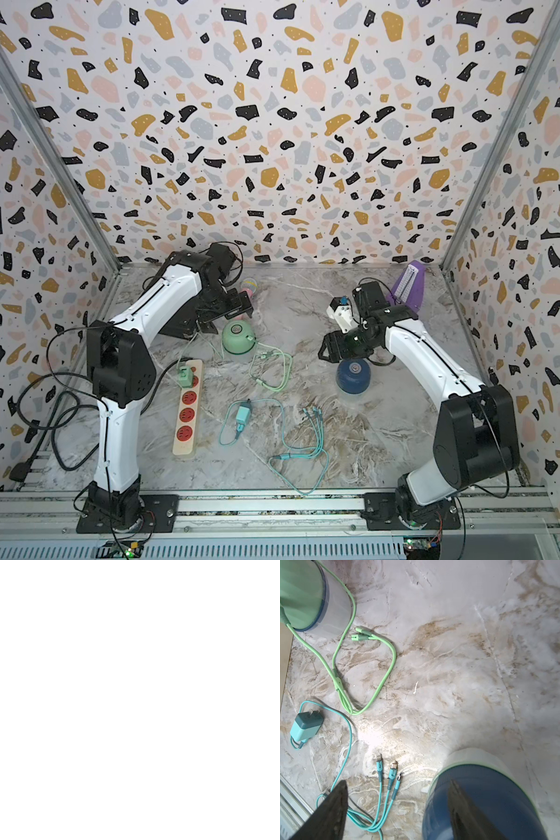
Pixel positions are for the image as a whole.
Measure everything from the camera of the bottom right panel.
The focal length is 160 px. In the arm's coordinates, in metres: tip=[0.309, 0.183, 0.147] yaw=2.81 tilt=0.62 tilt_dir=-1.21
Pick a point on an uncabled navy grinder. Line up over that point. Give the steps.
Uncabled navy grinder: pixel (492, 797)
Spot straight below the gripper: (439, 739)
Gap right in the image ≈ 0.052 m
Gap up in the image ≈ -0.010 m
Image right, in the arm's axes = (cos(yaw), sin(yaw)) = (cos(2.81), sin(2.81)) = (-0.946, 0.326)
Image up, in the arm's axes = (-sin(yaw), cos(yaw)) = (-0.326, -0.946)
Move = gap right × image right + gap up × image up = 0.052 × (-0.946, 0.326) + (-0.010) × (-0.326, -0.946) = (-0.046, 0.026) m
New position = tip + move = (0.309, 0.183) + (-0.046, 0.026) = (0.263, 0.209) m
Distance to move = √((-0.046)² + 0.026²) = 0.053 m
Lined up to begin with (within 0.02 m)? 0.053 ≥ 0.02, so no
